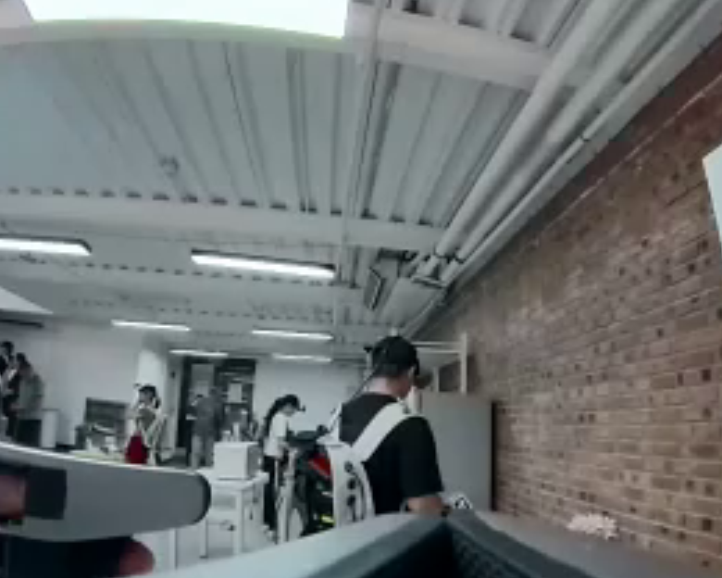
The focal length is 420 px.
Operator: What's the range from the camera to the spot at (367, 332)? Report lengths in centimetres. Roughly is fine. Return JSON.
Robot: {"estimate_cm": 473}
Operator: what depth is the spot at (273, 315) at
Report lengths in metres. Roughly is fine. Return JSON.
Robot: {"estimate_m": 4.95}
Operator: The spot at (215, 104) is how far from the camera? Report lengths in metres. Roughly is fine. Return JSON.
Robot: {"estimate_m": 2.32}
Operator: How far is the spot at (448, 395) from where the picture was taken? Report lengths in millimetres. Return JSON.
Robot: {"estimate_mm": 2606}
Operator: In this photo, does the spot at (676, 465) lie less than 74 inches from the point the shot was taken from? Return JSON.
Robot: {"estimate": true}
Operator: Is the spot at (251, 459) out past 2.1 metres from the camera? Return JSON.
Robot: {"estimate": true}
